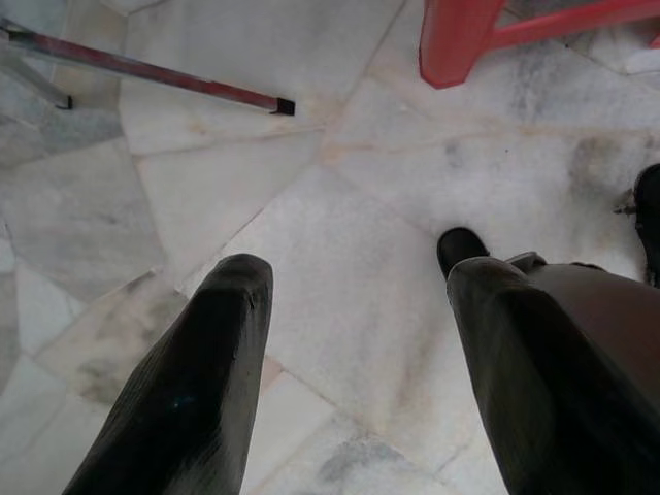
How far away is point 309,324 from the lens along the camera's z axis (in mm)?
682

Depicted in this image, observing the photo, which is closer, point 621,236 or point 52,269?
point 621,236

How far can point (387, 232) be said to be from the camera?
64.4cm

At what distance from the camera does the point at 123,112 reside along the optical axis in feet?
2.319

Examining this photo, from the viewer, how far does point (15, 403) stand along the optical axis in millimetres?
843

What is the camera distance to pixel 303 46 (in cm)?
63.8

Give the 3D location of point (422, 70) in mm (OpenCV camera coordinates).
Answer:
(123, -252, 597)

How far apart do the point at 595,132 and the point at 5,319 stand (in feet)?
3.537

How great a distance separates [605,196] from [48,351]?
0.996 meters

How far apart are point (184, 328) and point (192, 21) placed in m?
0.737

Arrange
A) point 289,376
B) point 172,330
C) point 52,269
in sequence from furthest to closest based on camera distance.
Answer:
point 52,269 > point 289,376 > point 172,330

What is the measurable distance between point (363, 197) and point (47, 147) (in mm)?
576

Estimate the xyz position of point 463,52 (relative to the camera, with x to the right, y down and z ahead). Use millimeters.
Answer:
(151, -231, 494)

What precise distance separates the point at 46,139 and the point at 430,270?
706 millimetres

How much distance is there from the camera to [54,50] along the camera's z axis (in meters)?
0.412

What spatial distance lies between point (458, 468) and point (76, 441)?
2.371 ft

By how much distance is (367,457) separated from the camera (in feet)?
2.255

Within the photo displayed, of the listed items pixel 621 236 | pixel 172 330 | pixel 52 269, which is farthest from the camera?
pixel 52 269

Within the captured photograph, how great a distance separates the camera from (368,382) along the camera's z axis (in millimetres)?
672

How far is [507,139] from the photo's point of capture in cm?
60.4

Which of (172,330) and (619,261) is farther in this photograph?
(619,261)

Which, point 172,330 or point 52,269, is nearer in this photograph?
point 172,330

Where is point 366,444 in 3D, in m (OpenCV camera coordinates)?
(0.050, 0.323, 0.685)
